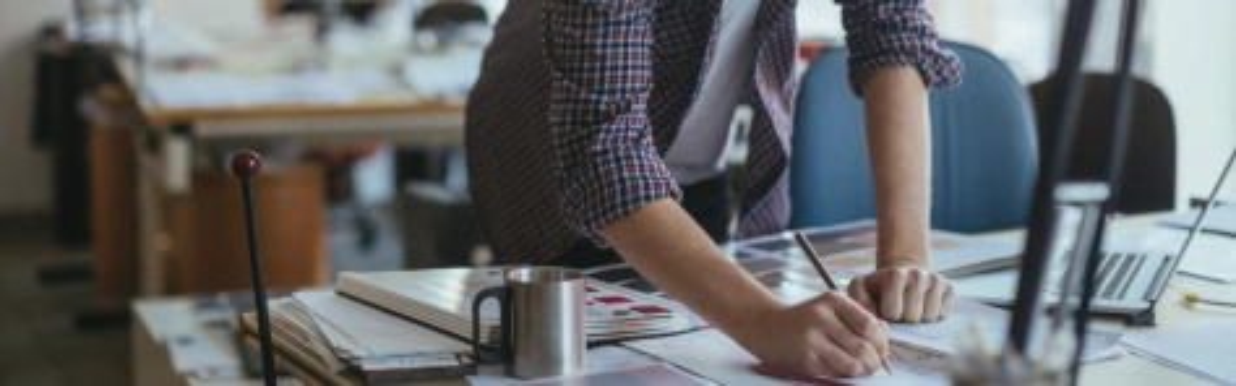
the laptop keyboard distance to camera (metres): 3.3
